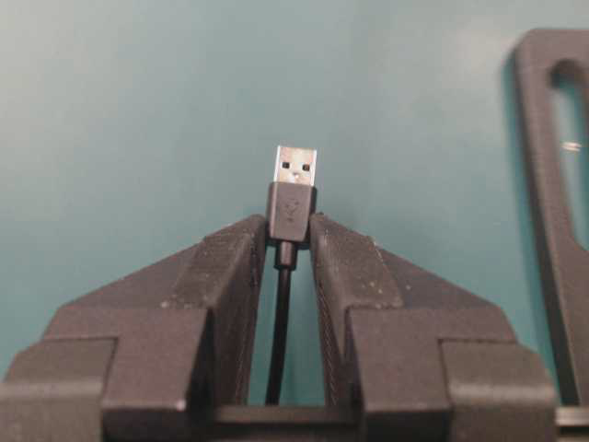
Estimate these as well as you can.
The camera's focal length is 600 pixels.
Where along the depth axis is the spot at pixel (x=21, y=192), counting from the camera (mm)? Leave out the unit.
203
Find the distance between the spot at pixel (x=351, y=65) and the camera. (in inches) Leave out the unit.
9.6
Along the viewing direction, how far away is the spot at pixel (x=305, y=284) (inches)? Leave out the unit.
8.0
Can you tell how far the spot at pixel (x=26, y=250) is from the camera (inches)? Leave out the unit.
7.7
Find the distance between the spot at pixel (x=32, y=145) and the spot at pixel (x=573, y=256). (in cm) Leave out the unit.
19.0
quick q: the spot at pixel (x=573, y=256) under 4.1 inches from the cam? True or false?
False
